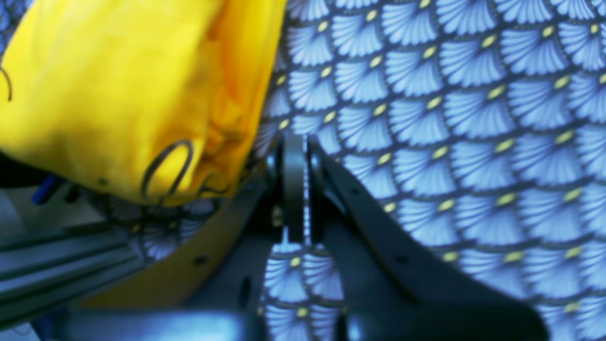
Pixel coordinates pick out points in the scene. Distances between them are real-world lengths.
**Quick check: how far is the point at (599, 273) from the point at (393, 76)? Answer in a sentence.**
That's roughly 13.3 cm.

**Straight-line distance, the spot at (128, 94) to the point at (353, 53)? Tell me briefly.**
Just about 11.4 cm.

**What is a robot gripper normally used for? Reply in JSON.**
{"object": "robot gripper", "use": "grasping and moving objects"}

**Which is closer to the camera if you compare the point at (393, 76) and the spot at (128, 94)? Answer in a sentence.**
The spot at (128, 94) is closer.

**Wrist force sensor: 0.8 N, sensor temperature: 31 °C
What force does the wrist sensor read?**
0.8 N

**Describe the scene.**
A bright yellow piece of fabric with dark lines lies at the upper left, on a blue surface with a pale scalloped, fan-like pattern. Dark gripper fingers reach in from the bottom centre. A blurry grey, ridged object is at the lower left.

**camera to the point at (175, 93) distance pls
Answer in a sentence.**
Its depth is about 11.6 cm.

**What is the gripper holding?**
The gripper doesn't appear to be holding anything.

